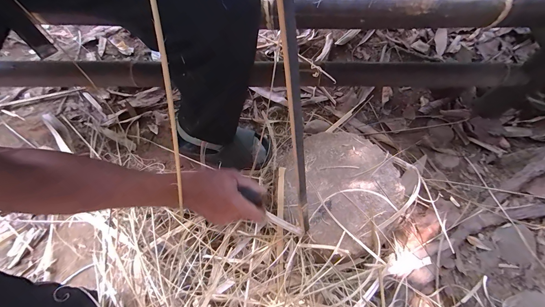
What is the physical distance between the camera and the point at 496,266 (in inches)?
21.45

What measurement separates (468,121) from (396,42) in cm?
36.6

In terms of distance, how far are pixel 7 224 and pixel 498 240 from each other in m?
1.17

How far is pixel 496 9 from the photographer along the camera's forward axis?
41.2 cm

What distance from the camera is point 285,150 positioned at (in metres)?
0.71

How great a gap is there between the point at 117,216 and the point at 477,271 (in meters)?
0.83

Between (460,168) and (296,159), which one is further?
(460,168)

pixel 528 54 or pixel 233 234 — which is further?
pixel 528 54

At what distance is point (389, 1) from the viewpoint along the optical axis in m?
0.41

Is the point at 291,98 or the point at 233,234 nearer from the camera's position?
the point at 291,98

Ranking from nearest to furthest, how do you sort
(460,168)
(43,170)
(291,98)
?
1. (291,98)
2. (43,170)
3. (460,168)

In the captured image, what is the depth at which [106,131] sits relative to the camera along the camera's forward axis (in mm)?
713

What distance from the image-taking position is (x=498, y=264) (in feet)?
1.79

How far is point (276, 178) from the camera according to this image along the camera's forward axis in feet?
1.72

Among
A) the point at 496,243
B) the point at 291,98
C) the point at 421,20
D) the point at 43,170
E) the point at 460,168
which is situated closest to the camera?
the point at 291,98

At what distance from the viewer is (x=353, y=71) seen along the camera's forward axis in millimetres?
607

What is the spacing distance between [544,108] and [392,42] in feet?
1.57

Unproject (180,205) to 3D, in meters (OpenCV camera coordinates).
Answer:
(-0.141, 0.081, 0.378)

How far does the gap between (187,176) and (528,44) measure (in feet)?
3.99

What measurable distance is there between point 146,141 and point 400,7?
695 mm

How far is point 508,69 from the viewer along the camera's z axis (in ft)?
1.91

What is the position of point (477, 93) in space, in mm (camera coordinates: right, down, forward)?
(655, -193, 766)

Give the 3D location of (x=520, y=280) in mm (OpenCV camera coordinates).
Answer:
(559, 285, 536)
